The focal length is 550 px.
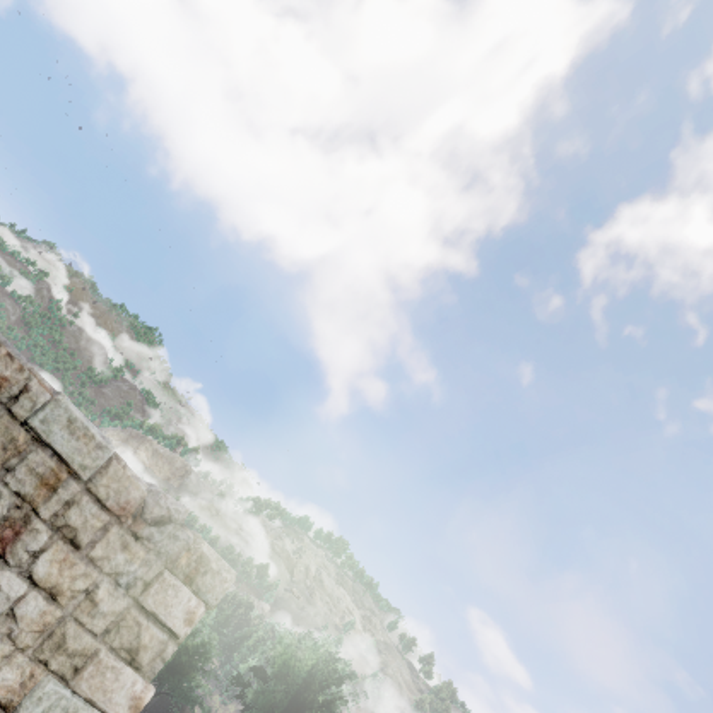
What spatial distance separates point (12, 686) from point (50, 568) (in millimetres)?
971

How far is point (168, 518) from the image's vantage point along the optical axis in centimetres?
525

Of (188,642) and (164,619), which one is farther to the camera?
(188,642)

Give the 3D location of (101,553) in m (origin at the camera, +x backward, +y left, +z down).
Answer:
(-4.90, 2.40, 1.85)

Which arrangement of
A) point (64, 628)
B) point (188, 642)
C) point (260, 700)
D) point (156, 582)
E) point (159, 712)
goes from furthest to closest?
1. point (159, 712)
2. point (188, 642)
3. point (260, 700)
4. point (156, 582)
5. point (64, 628)

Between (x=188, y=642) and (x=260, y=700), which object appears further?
(x=188, y=642)

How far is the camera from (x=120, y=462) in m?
5.09

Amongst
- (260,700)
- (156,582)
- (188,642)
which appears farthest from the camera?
(188,642)

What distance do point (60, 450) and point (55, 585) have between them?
1.20 m

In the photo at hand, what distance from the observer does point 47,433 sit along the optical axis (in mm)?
4629

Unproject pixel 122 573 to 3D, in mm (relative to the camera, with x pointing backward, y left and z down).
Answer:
(-5011, 2255, 2083)

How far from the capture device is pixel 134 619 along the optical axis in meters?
5.06

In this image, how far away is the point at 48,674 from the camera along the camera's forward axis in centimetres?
454

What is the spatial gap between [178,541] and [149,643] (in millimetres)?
988

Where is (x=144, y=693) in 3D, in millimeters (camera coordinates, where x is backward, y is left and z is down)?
(-5029, 2058, 3247)

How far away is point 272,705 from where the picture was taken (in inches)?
1525

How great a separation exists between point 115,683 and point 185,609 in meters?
0.85

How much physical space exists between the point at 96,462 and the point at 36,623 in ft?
4.71

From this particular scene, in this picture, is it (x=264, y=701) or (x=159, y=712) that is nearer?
(x=264, y=701)

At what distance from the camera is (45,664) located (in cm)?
453

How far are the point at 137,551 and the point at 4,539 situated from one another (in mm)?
1174

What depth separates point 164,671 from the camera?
132ft

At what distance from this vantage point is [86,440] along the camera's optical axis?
4844mm
